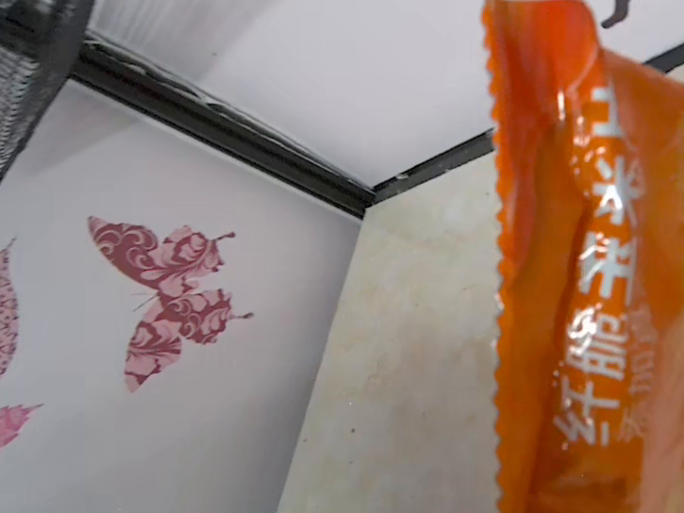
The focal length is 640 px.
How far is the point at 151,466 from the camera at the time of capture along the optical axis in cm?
75.1

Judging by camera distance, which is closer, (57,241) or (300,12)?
(300,12)

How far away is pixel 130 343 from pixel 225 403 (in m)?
0.116

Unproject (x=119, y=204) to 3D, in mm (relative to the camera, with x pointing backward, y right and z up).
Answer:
(-772, -225, 54)

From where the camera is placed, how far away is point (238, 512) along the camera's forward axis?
0.779 m

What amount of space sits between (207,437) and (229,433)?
24mm

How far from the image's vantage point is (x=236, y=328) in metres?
0.803

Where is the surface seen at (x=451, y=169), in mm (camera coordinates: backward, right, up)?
(-674, 119, 88)

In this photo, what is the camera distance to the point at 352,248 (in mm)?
875

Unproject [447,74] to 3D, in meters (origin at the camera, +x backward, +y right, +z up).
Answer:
(-0.581, 0.099, 0.159)

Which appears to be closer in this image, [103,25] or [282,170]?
[103,25]

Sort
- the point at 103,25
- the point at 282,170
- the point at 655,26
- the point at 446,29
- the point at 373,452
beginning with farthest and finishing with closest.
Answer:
1. the point at 282,170
2. the point at 103,25
3. the point at 373,452
4. the point at 446,29
5. the point at 655,26

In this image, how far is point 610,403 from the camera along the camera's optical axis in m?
0.079

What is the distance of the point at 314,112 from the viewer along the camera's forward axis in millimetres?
739

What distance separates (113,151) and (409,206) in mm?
323

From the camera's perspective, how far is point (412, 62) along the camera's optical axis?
0.588m

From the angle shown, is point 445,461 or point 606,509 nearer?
point 606,509

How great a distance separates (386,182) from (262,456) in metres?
0.340

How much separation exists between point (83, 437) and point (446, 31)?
52.2 cm

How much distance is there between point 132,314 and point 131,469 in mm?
150

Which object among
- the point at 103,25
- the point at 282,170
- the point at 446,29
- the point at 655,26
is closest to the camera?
the point at 655,26

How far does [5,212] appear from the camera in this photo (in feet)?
2.397

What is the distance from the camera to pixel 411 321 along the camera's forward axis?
0.605 m
